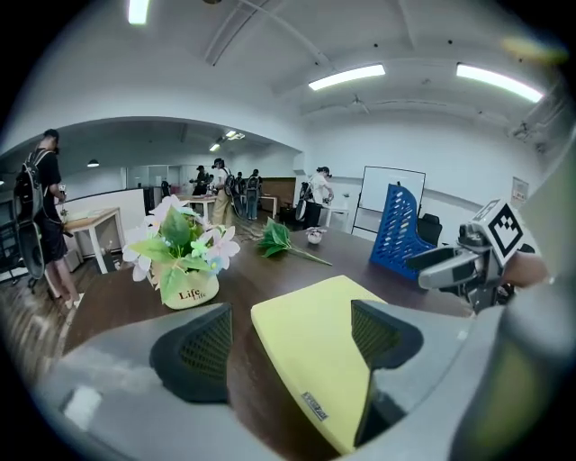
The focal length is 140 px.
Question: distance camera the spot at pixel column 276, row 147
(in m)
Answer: around 4.198 metres

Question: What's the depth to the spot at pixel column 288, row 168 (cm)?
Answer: around 404.1 centimetres

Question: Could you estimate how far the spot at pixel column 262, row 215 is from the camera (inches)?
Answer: around 179.4 inches

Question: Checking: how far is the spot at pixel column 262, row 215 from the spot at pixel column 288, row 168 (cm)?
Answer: around 177.0 centimetres

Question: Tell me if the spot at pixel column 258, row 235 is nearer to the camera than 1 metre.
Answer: no

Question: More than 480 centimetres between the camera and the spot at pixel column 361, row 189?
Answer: no

